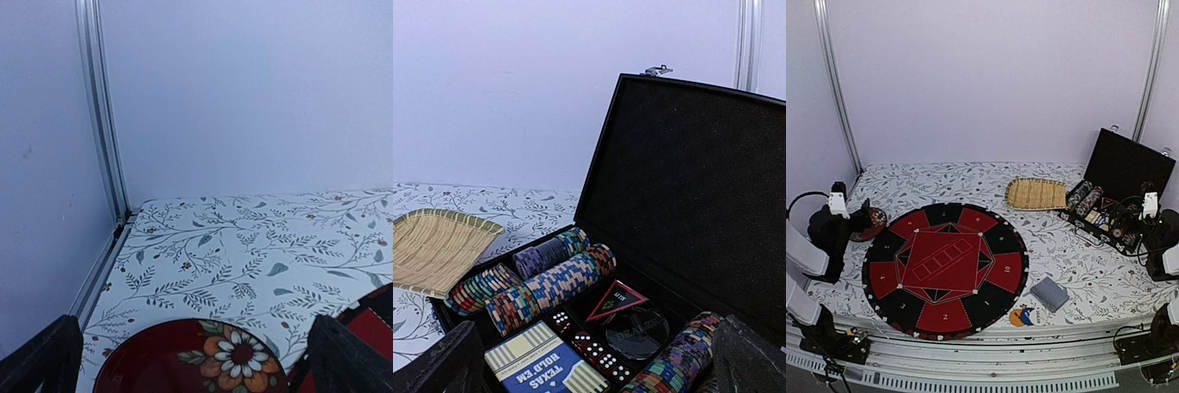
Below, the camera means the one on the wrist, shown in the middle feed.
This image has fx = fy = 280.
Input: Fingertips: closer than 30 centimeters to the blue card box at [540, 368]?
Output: Yes.
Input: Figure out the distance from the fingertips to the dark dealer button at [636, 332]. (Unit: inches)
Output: 7 inches.
